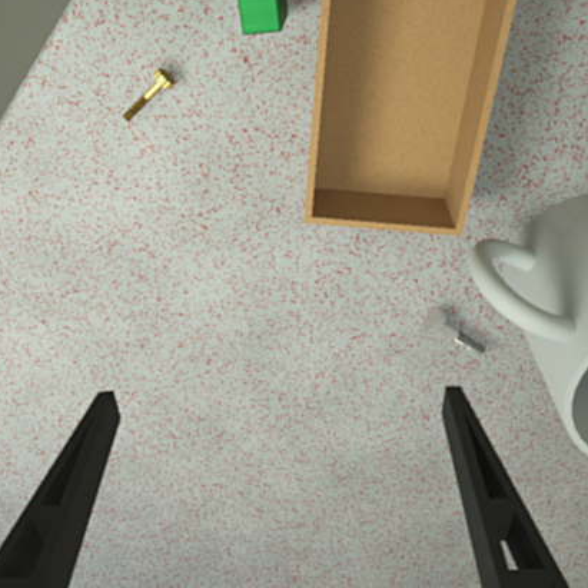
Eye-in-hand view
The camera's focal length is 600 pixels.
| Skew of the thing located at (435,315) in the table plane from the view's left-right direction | 35° |
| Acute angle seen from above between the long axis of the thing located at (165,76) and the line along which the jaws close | 42° |
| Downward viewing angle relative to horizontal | 55° |
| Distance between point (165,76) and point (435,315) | 7.0 in |
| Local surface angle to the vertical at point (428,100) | 90° |
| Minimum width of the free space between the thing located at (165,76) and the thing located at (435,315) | 6.7 in |
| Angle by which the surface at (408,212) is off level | 90° |
